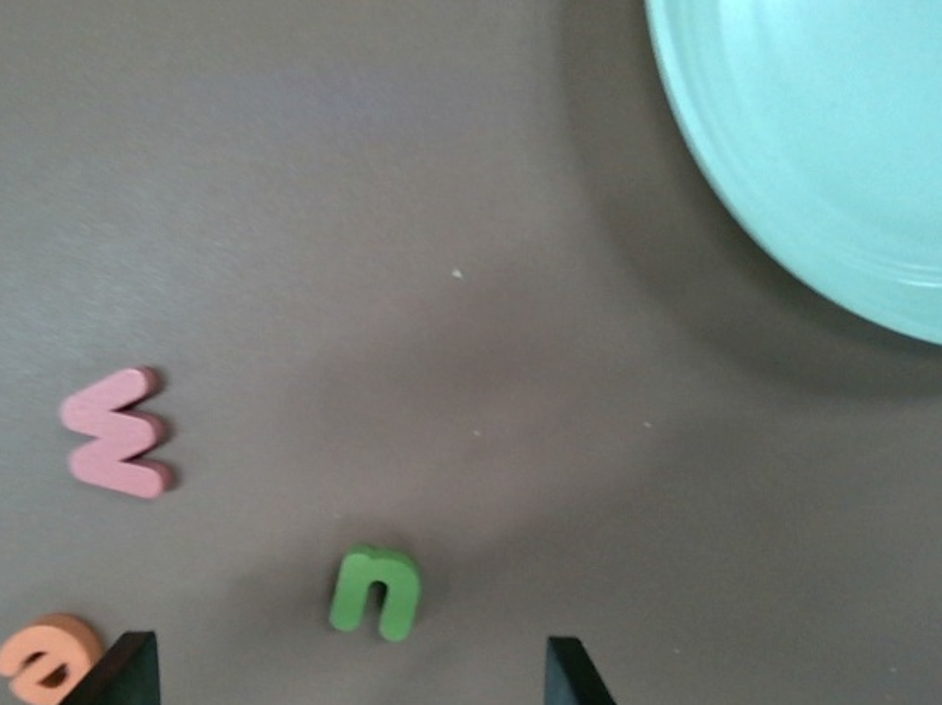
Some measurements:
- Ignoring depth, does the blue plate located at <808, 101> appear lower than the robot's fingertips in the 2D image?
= no
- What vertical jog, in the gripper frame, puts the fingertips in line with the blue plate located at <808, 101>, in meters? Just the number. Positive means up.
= 0.14
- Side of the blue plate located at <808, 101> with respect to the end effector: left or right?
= right
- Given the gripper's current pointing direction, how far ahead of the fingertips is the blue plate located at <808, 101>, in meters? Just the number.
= 0.02
